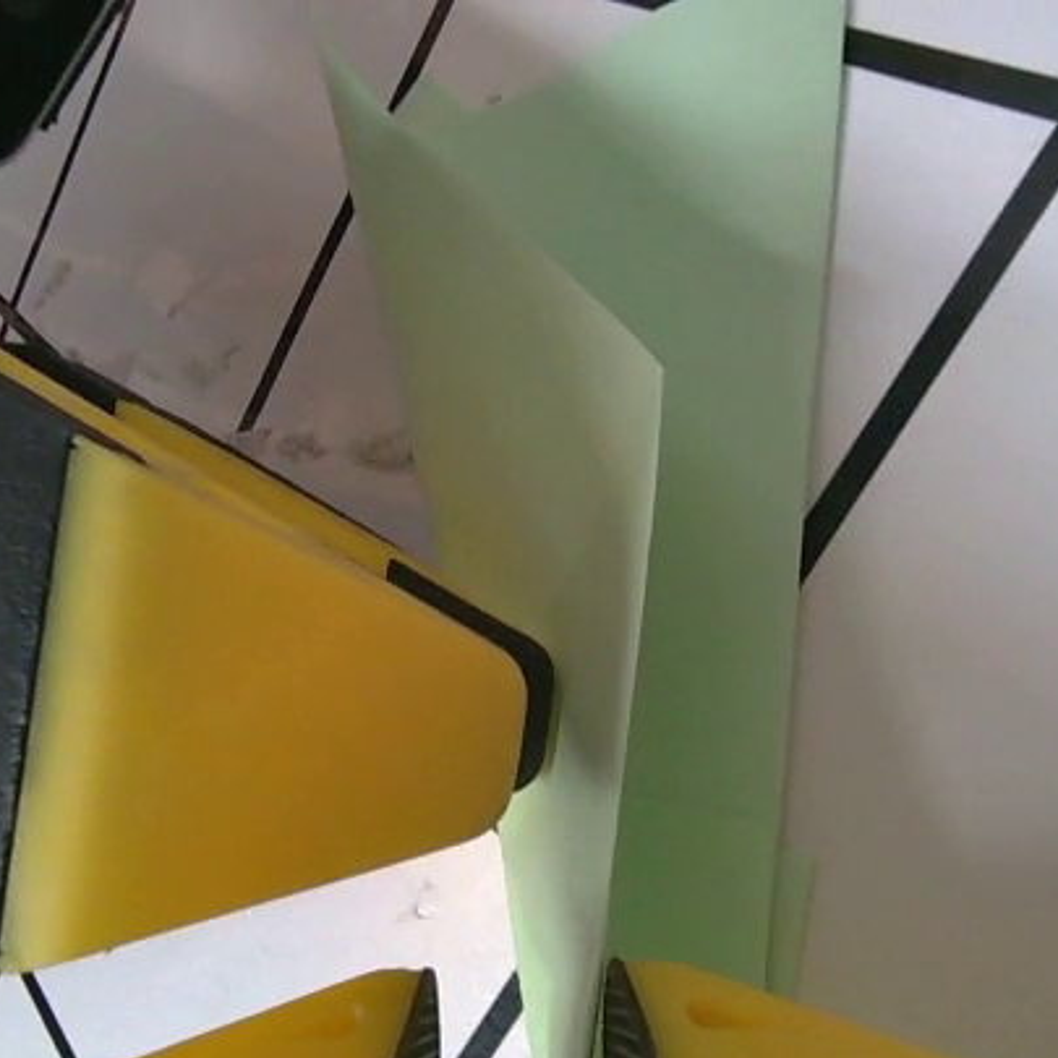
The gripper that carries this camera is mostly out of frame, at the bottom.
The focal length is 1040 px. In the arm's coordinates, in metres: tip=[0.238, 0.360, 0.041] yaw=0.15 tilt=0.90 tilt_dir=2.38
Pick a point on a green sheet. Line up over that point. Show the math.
Green sheet: at (615, 471)
Going straight down, the gripper lands at: (687, 982)
Offset right in the image ~ -0.002 m
Offset up in the image ~ 0.060 m
Image right, in the arm's axes = (cos(yaw), sin(yaw)) = (cos(0.15), sin(0.15)) = (0.989, 0.149)
Image up, in the arm's axes = (-sin(yaw), cos(yaw)) = (-0.149, 0.989)
Move = offset right * image right + offset up * image up = -0.002 * (0.989, 0.149) + 0.060 * (-0.149, 0.989) = (-0.011, 0.059) m
Goal = tip + move = (0.238, 0.360) + (-0.011, 0.059) = (0.227, 0.419) m
Distance to move = sqrt((-0.011)**2 + 0.059**2) = 0.060 m
Already lined up (within 0.02 m)? 0.060 >= 0.02, so no
